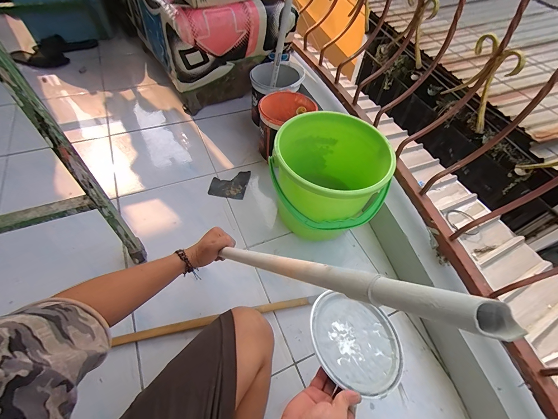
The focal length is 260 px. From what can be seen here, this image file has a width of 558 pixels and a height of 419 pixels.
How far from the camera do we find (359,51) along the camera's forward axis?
879 millimetres

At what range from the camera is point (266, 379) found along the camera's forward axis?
1.528ft

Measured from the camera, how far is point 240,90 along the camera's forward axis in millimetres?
1100

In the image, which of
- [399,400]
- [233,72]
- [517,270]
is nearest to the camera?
[399,400]

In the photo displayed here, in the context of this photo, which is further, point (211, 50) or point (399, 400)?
point (211, 50)

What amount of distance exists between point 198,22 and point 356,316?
931 millimetres

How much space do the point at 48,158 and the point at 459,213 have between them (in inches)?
108.78

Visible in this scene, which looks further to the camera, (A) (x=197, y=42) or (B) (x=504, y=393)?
(A) (x=197, y=42)

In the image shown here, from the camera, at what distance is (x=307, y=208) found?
62.8cm

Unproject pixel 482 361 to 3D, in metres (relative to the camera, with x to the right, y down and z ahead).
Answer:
(0.392, 0.294, 0.505)

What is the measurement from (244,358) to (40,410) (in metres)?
0.275

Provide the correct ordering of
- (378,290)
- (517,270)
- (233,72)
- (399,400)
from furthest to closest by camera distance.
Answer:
1. (517,270)
2. (233,72)
3. (399,400)
4. (378,290)

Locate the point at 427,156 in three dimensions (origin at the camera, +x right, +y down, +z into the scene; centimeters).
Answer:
(75.3, -27.0, 132.6)

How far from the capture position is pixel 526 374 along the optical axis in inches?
17.42

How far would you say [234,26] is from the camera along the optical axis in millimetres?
873

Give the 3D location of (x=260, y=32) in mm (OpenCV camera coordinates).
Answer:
(-66, -626, 923)

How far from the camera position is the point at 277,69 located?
0.921 m

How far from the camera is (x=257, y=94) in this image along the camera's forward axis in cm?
91.8

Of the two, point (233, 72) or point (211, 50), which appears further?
point (233, 72)

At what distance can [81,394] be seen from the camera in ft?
1.659

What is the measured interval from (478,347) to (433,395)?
0.142 m

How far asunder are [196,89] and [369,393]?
1.046 metres

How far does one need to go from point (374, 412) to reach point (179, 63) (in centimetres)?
109.2
